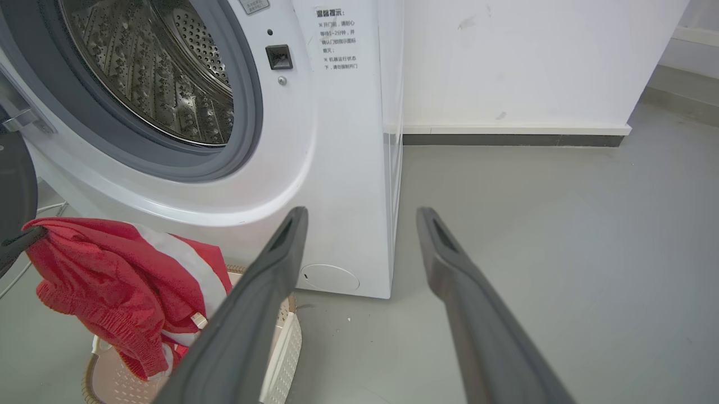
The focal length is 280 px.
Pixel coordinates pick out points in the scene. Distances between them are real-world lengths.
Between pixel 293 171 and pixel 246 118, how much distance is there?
0.084m

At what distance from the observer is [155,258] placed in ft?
0.851

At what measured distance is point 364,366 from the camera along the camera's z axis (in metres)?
0.486

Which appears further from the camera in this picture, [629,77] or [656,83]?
[656,83]

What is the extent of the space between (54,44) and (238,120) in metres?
0.296

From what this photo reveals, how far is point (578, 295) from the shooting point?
529 millimetres

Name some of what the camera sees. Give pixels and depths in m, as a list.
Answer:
- cream basket (286, 336): 0.377 m
- white washing machine (337, 168): 0.325 m

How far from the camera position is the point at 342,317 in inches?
21.85

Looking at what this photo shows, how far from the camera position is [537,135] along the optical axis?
85.9cm

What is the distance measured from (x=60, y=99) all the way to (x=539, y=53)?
0.986 metres

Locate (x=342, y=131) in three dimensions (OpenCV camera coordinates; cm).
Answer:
(-1.6, -6.9, 28.8)

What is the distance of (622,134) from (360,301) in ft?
3.016

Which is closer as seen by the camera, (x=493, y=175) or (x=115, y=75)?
(x=115, y=75)

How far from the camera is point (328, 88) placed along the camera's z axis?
0.845 feet

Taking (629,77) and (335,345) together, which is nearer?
(335,345)

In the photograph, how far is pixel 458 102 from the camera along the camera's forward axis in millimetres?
842

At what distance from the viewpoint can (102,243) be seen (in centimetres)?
22.9

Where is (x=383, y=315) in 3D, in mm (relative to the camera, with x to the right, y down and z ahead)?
(52, 235, 549)
